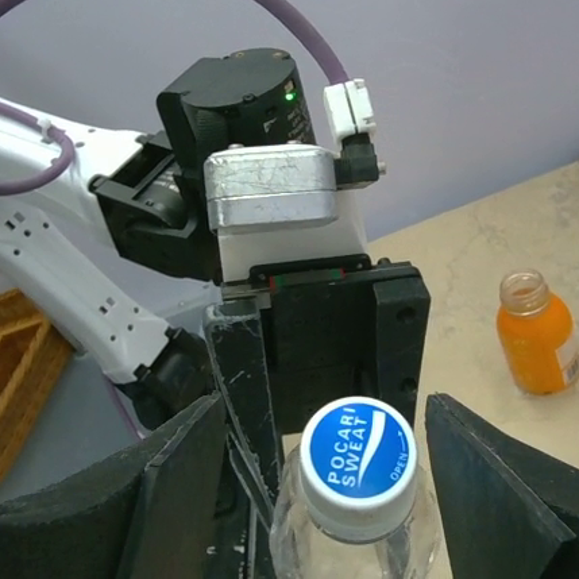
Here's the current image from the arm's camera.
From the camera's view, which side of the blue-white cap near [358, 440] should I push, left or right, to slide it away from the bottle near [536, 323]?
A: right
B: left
A
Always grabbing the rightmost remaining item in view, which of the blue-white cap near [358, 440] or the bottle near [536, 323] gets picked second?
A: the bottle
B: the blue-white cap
B
